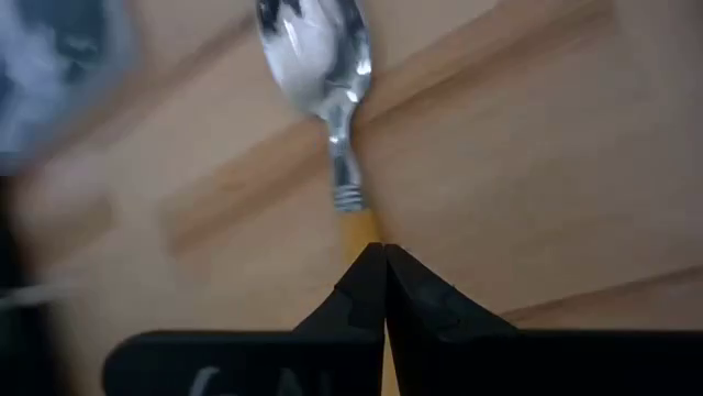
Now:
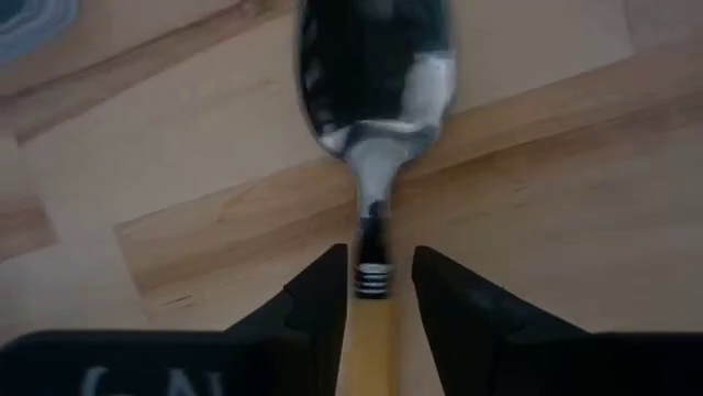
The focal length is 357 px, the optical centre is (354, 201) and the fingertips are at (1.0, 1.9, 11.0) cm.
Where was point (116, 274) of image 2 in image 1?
[157, 243]
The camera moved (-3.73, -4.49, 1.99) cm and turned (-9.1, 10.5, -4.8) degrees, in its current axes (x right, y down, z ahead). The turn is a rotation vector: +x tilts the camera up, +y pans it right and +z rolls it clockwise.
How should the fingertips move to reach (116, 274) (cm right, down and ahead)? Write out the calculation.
Match in image 1: (157, 243)
Lens distortion: small
With the camera's turn undone = (157, 243) rotated by (9.1, -10.5, 4.8) degrees = (61, 166)
Shift in y = 166 - 274 = -108 px
Pixels from centre = 166 - 201 = -35 px
Depth = (focal length * move down - pixels from centre * move ahead) / shift = (357 * (-4.49) - (-35) * 1.99) / (-108) = (-1602.93 - (-69.65)) / (-108) = -1533.28 / (-108) = 14.2 cm
Right of the camera = (x - centre x) * depth / focal length = (116 - 354) * 14.2 / 357 = -9.5 cm
Down from the camera = (y - centre y) * depth / focal length = (274 - 201) * 14.2 / 357 = 2.9 cm
Offset = (right, down, depth) - fingertips = (-9.5, 2.9, 14.2) - (1.0, 1.9, 11.0) = (-10.5, 1.0, 3.2) cm
Is that point where the fingertips would close? no
